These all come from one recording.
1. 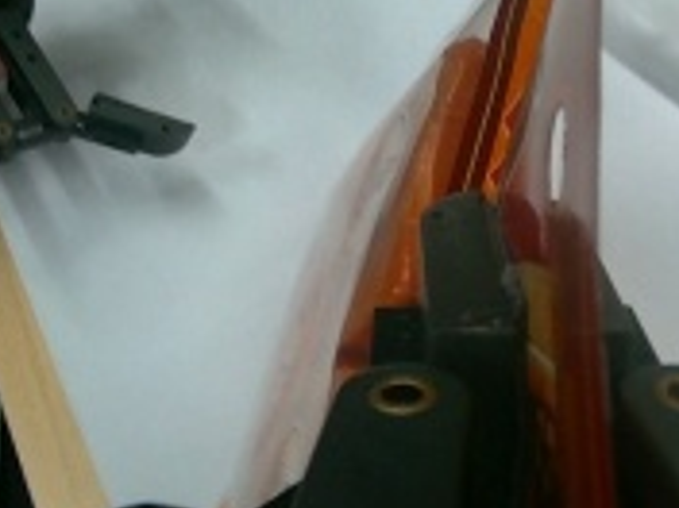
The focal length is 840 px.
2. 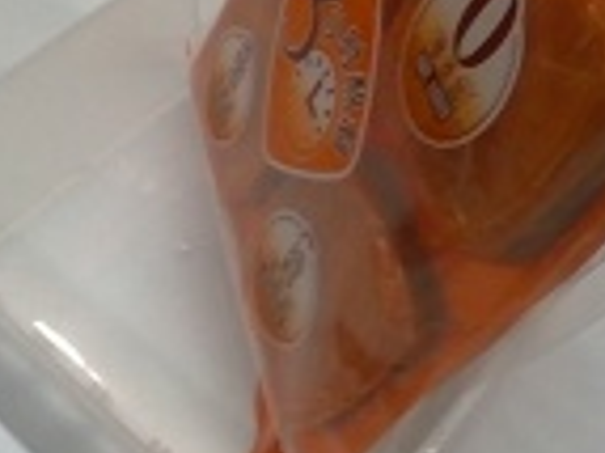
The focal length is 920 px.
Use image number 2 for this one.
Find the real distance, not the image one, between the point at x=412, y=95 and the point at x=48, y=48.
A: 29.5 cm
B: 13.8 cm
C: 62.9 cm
B
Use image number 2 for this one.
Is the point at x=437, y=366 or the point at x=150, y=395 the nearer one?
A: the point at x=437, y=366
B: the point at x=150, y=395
A
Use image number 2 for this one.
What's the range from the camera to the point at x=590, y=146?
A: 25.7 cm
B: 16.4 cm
B
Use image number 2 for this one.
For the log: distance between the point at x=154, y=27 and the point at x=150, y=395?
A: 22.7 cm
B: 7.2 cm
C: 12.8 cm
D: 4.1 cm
C
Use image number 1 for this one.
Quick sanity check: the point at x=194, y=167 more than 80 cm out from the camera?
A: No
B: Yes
A
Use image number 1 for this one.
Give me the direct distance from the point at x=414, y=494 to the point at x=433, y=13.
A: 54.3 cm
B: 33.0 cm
B
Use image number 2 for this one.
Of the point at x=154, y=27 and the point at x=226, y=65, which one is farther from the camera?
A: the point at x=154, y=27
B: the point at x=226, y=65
A
